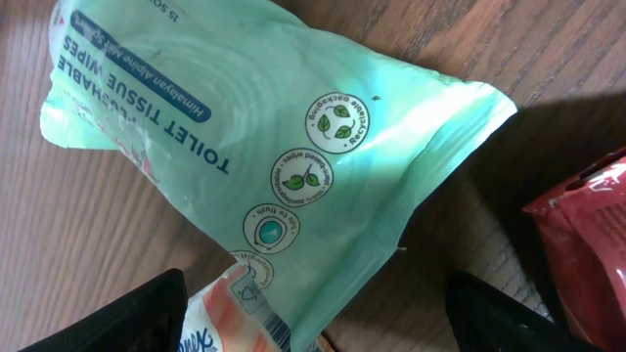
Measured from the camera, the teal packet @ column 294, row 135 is 6.8 cm away.
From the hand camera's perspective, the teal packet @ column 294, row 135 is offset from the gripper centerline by 5.0 cm up.
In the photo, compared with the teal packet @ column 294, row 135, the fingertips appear lower.
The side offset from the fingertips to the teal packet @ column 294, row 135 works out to 0.3 cm to the left.
